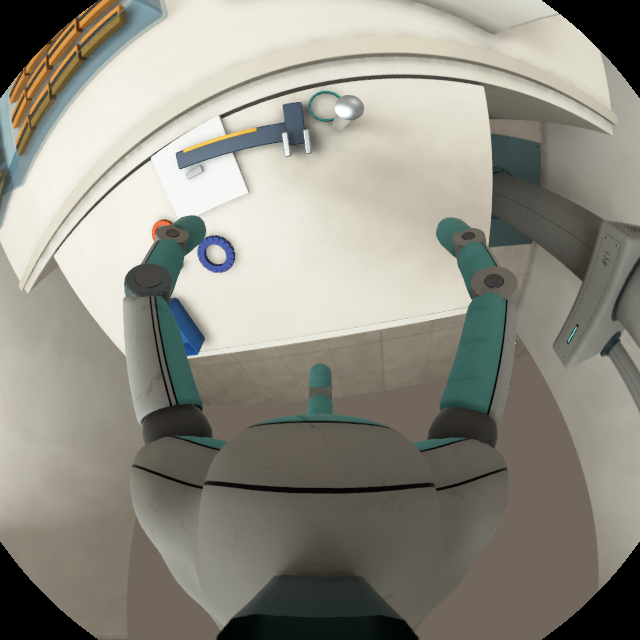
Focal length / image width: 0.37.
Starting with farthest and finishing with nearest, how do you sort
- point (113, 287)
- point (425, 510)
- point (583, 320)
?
1. point (113, 287)
2. point (583, 320)
3. point (425, 510)

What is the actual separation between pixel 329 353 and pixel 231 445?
1611 mm

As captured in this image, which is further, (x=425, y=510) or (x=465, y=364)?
(x=465, y=364)

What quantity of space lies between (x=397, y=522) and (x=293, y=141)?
1.088 feet

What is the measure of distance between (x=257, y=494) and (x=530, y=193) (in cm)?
79.3

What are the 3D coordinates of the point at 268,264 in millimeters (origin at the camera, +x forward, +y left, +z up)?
(381, 87, 93)

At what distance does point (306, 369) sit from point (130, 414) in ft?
4.725

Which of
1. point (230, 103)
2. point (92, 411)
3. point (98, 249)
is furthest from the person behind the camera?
point (92, 411)

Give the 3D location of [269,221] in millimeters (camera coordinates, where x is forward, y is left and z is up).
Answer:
(331, 77, 150)

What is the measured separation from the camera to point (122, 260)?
358mm

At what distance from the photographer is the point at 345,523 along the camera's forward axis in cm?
2.0

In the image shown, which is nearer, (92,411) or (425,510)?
(425,510)

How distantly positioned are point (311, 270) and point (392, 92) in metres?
0.312

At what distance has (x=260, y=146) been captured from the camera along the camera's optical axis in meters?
0.253

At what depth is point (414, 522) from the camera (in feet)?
0.069

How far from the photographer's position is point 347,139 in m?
0.248

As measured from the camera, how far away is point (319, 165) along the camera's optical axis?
0.901 feet

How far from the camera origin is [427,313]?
44.7cm

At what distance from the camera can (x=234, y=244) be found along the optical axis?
35.5cm

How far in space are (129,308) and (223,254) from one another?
0.331 m

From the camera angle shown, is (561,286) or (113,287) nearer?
(113,287)

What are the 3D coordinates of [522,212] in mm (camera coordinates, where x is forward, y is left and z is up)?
(435, -570, 303)

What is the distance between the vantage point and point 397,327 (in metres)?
1.456
